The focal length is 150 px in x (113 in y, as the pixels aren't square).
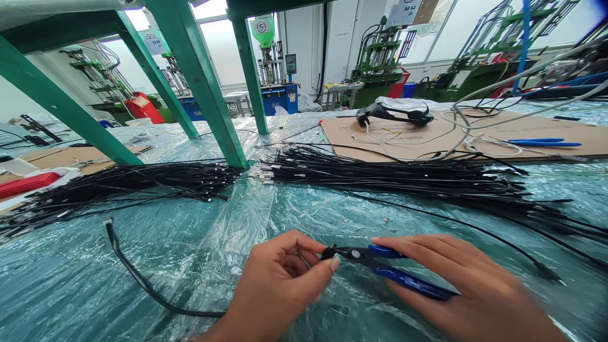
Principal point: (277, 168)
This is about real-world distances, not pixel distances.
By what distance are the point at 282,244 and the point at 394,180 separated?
326 millimetres

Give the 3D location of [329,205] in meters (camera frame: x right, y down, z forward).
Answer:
(0.105, 0.101, 0.301)

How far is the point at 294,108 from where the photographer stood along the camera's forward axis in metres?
2.854

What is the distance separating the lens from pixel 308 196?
12.95 inches

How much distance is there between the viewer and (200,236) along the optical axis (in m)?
0.267

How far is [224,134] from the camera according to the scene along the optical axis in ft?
1.127

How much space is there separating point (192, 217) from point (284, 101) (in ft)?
10.551

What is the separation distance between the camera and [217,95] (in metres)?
0.285

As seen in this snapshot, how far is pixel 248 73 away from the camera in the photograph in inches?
20.25

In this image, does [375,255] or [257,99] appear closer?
[375,255]

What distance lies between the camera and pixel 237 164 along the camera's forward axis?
410mm

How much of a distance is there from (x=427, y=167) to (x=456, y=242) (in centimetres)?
28.5

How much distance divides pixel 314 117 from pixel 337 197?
30.00 inches

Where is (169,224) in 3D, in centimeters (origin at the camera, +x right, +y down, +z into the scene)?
(-21.4, 15.0, 29.4)

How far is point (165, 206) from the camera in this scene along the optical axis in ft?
1.102

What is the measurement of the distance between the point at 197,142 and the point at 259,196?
0.572 metres

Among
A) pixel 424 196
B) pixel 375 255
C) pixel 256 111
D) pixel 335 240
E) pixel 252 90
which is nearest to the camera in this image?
pixel 375 255

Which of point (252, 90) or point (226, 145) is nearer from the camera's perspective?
point (226, 145)

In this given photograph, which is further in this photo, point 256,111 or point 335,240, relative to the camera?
point 256,111

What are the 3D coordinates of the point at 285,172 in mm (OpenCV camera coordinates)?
(21, 15, 397)

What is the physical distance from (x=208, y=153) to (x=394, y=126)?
0.790 meters

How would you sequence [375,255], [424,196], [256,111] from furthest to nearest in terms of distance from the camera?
[256,111] > [424,196] > [375,255]

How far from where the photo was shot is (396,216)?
0.262m
